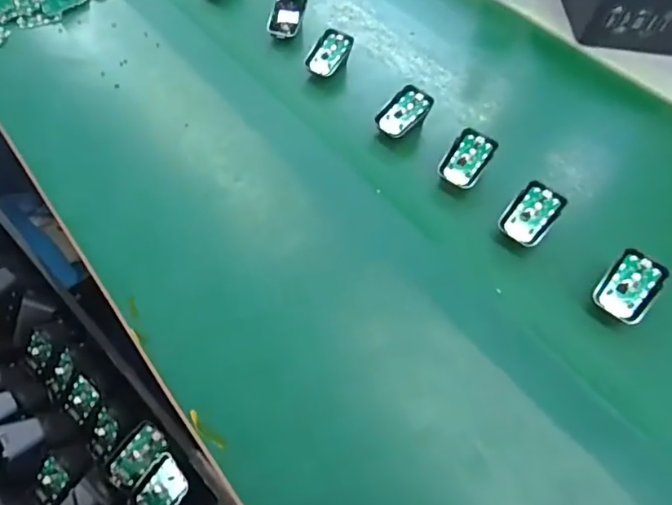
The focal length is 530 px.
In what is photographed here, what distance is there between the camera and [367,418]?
518 millimetres

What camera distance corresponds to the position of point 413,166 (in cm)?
64.1

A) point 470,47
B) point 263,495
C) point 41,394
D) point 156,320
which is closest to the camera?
point 263,495

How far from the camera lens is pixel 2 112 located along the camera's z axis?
2.067 ft

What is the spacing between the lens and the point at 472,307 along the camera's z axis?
544 millimetres

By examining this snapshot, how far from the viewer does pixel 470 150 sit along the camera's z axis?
2.018 ft

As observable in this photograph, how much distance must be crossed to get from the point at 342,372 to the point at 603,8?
58.6 centimetres

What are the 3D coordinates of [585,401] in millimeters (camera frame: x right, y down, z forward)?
(219, 130, 513)

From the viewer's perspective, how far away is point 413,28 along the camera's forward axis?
76.6 centimetres

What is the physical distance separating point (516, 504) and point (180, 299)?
34.6 centimetres

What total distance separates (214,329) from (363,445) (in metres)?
0.18

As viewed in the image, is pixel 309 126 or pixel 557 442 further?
pixel 309 126

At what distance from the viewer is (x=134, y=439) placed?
1.795 feet

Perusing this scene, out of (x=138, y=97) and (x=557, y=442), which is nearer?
(x=557, y=442)

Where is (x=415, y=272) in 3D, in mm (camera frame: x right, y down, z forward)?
(80, 19, 565)

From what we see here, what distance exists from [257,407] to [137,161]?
1.019 ft

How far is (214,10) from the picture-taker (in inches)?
30.67

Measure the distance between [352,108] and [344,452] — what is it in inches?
16.26

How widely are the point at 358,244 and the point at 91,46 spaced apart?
0.47m

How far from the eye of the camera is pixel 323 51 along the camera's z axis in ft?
2.26

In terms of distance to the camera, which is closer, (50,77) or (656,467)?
(656,467)

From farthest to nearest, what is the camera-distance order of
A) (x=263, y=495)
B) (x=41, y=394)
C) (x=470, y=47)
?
(x=470, y=47)
(x=41, y=394)
(x=263, y=495)

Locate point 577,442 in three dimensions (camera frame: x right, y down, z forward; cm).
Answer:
(20.5, 16.1, 49.9)
